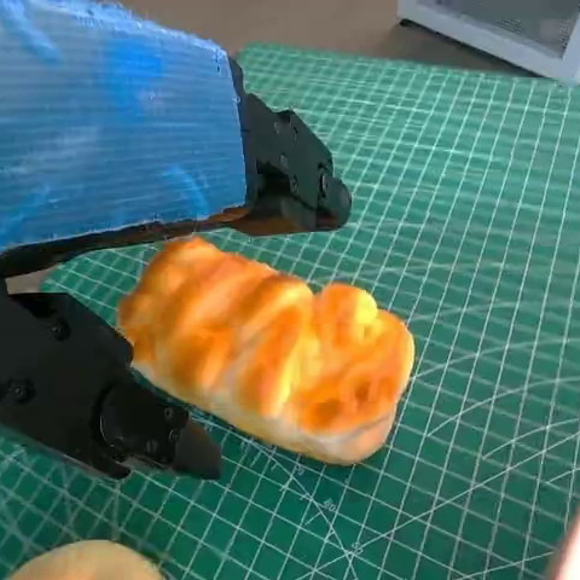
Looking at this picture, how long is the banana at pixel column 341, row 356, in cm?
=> I can't answer that: there isn't a banana in the photo.
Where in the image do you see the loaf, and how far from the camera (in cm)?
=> column 268, row 351, 15.4 centimetres
